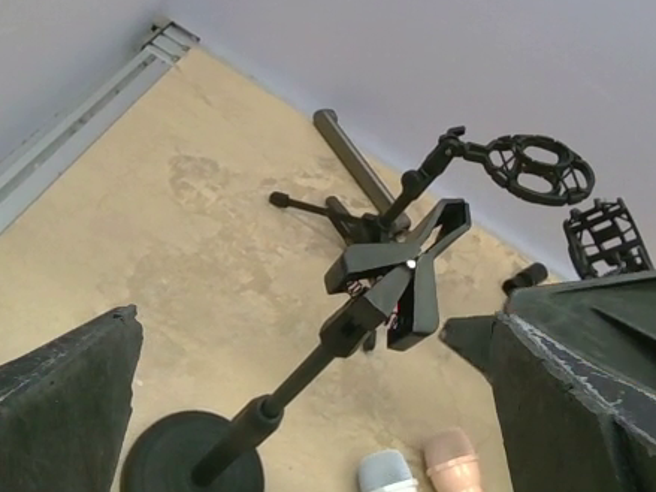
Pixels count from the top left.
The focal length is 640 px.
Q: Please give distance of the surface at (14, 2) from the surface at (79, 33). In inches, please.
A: Measured point to point, the surface at (14, 2) and the surface at (79, 33) are 5.7 inches apart.
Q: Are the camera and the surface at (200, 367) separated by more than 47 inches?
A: no
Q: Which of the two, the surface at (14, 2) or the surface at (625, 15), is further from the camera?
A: Checking the surface at (14, 2) against the surface at (625, 15), the farther from the camera turns out to be the surface at (625, 15).
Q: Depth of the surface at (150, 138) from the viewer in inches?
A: Along the camera's viewing axis, the surface at (150, 138) is 26.9 inches out.
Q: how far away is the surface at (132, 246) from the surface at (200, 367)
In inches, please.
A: Taking depth into account, the surface at (200, 367) and the surface at (132, 246) are 5.2 inches apart.
